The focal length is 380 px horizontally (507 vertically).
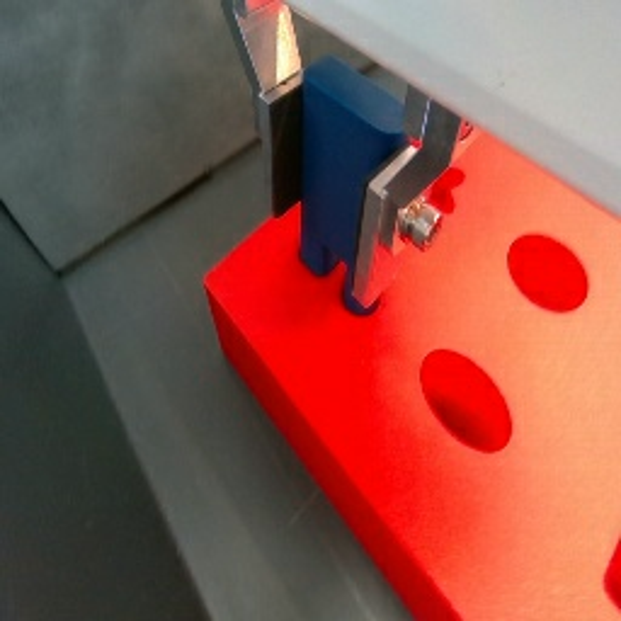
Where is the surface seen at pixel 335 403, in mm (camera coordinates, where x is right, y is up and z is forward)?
(13, -26, 148)

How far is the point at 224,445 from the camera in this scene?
0.619ft

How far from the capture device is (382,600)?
15.8cm

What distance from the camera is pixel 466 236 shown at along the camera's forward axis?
0.18 meters

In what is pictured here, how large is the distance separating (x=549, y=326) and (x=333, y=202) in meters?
0.10

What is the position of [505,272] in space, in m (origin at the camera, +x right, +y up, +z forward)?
(0.092, 0.014, 0.171)

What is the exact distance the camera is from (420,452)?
138 mm

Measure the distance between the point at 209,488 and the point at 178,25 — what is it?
22.1cm

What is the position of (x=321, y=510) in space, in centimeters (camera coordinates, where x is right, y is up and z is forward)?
(0.8, -6.8, 17.4)

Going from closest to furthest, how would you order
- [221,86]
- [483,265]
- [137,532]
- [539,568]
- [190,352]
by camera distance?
1. [539,568]
2. [137,532]
3. [483,265]
4. [190,352]
5. [221,86]

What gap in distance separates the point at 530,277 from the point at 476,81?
130 millimetres

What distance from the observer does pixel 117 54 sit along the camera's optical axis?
235mm

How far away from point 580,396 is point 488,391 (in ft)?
0.11

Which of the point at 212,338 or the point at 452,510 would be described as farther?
the point at 212,338

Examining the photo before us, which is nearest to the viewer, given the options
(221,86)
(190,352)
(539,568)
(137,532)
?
(539,568)

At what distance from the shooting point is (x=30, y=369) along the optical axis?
151 mm

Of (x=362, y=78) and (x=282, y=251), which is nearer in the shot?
(x=362, y=78)

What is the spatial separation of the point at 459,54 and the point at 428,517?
0.354ft

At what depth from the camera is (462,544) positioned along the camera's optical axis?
124 mm

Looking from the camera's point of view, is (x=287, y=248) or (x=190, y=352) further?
(x=190, y=352)

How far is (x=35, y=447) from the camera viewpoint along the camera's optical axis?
0.13 meters

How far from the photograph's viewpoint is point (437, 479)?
134 millimetres

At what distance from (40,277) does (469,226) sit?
0.752ft
